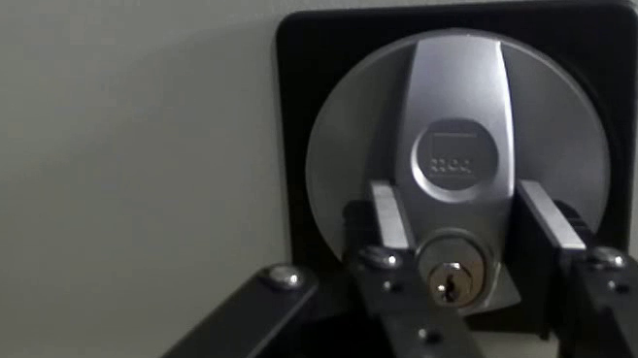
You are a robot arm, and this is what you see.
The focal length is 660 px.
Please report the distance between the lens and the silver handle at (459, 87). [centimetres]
16.9 cm.
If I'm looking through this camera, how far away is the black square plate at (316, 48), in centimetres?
18.8 cm.
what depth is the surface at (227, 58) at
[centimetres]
19.6 cm.
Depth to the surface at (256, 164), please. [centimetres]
20.3 cm.
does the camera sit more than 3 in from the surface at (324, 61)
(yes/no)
Yes.
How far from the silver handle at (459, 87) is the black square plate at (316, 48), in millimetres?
44 mm.
